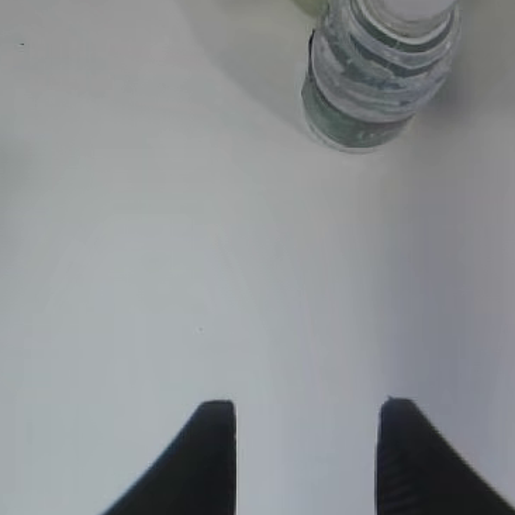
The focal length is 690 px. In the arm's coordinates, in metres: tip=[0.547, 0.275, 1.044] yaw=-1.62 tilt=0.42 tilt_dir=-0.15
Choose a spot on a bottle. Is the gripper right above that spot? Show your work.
Bottle: at (386, 37)
Where the gripper would land: (277, 354)
Gap right in the image ~ 0.035 m
Gap up in the image ~ 0.126 m
Image right, in the arm's axes = (cos(yaw), sin(yaw)) = (cos(-1.62), sin(-1.62)) = (-0.049, -0.999)
Image up, in the arm's axes = (-sin(yaw), cos(yaw)) = (0.999, -0.049)
Move = gap right * image right + gap up * image up = 0.035 * (-0.049, -0.999) + 0.126 * (0.999, -0.049) = (0.124, -0.041) m
New position = tip + move = (0.547, 0.275) + (0.124, -0.041) = (0.671, 0.234) m
Distance to move = sqrt(0.124**2 + (-0.041)**2) = 0.131 m
Lined up (within 0.02 m)? 0.131 >= 0.02, so no
